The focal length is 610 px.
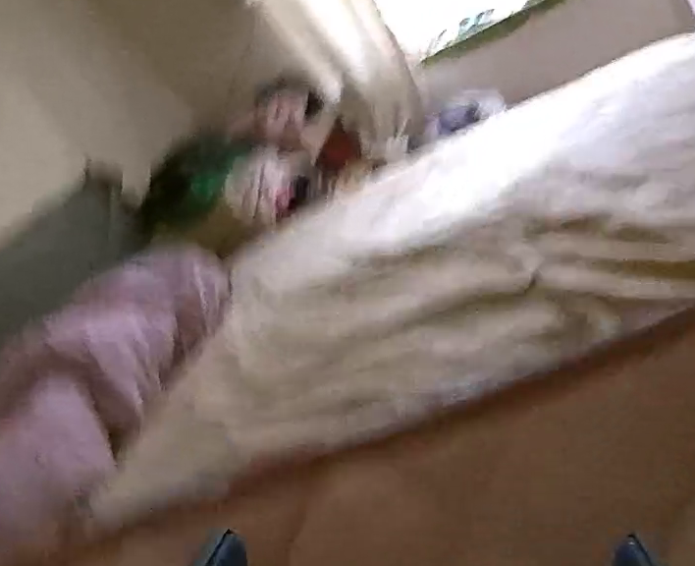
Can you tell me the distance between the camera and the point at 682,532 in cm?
26.9

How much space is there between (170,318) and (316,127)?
1.395m

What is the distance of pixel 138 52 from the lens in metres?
2.986

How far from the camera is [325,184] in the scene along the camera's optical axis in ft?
7.461

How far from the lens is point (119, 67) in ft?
9.294

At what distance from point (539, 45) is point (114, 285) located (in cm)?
209.2

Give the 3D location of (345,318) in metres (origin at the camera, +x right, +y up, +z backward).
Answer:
(-0.004, -0.054, -0.917)

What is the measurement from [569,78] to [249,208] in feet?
5.017

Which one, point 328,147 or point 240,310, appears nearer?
point 240,310

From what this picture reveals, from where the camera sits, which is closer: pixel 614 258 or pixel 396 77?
pixel 614 258

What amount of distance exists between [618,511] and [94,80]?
117.75 inches

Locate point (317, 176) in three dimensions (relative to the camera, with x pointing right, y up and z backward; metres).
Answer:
(-0.119, 0.407, -2.281)

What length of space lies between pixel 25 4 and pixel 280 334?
101.21 inches

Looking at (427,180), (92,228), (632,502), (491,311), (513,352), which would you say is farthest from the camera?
(92,228)

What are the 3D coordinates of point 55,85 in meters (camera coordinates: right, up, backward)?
(-1.365, 0.954, -2.473)

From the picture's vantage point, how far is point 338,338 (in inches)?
34.36

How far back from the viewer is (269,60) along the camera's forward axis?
2825 millimetres

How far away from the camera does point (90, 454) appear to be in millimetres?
1004

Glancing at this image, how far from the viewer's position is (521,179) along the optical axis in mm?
970

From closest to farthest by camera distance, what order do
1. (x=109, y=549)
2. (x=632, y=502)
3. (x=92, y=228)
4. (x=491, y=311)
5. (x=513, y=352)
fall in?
1. (x=632, y=502)
2. (x=513, y=352)
3. (x=491, y=311)
4. (x=109, y=549)
5. (x=92, y=228)

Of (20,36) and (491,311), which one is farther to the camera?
(20,36)

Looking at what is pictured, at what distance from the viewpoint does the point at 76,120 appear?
2501mm

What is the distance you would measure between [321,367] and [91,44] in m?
2.693
